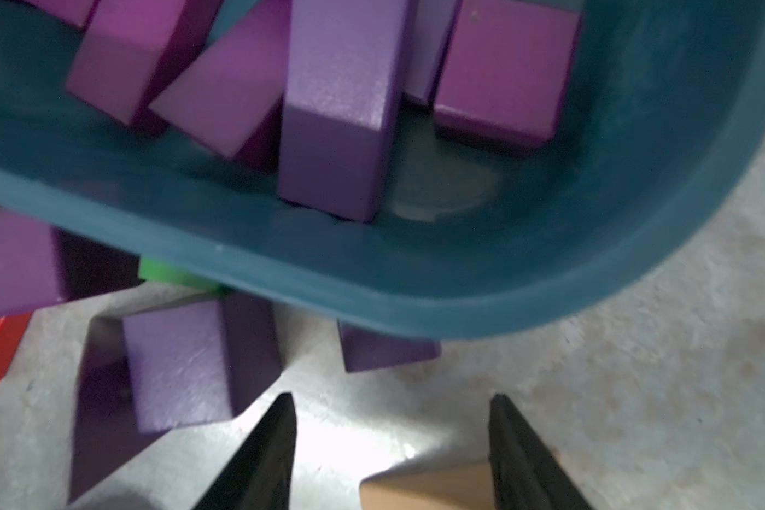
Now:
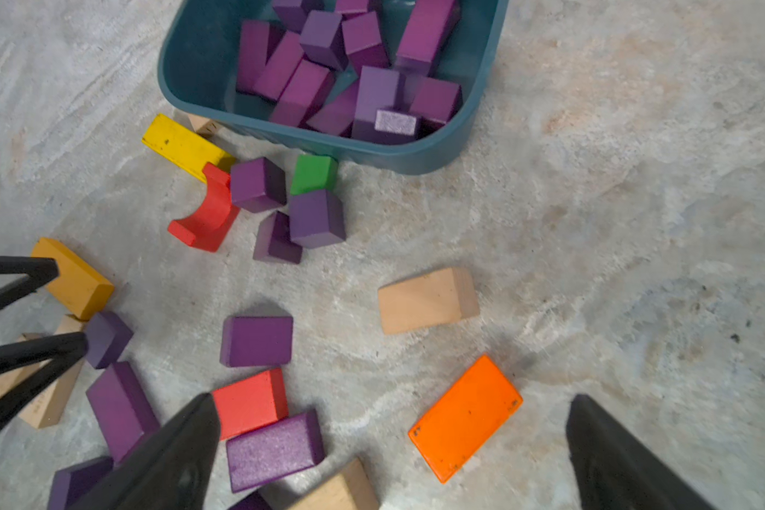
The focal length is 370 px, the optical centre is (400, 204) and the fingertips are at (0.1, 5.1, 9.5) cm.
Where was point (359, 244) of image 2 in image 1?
[314, 382]
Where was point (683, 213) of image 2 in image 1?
out of view
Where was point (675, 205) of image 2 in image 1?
out of view
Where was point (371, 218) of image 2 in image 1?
[336, 326]
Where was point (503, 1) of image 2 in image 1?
out of view
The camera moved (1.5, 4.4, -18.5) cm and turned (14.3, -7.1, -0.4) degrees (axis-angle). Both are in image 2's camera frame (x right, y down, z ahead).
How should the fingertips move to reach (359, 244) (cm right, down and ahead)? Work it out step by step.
In image 1: (314, 382)
Lens distortion: small
Corrected for the turn = (314, 382) rotated by (-14.3, 7.1, 0.4) degrees = (349, 507)
Parallax in y = 507 - 244 = 263 px
Pixels from centre = 507 - 204 = 303 px
Depth = (focal length * move down - pixels from centre * move ahead) / parallax = (370 * 4.4 - 303 * (-18.5)) / 263 = (1628 - (-5605.5)) / 263 = 7233.5 / 263 = 27.5 cm
Right of the camera ≈ -3.1 cm
Down from the camera ≈ 2.8 cm
Offset = (right, down, depth) - fingertips = (-3.1, 2.8, 27.5) - (0.1, 5.1, 9.5) = (-3.2, -2.3, 18.0) cm
Between the fingers? no
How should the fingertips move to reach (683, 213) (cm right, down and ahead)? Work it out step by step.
In image 1: out of view, so can't triangulate
Depth ≈ 23.3 cm
Right of the camera = (x - centre x) * depth / focal length = (683 - 400) * 23.3 / 370 = 17.8 cm
Down from the camera = (y - centre y) * depth / focal length = (213 - 204) * 23.3 / 370 = 0.6 cm
Offset = (right, down, depth) - fingertips = (17.8, 0.6, 23.3) - (0.1, 5.1, 9.5) = (17.7, -4.5, 13.8) cm
Between the fingers? no
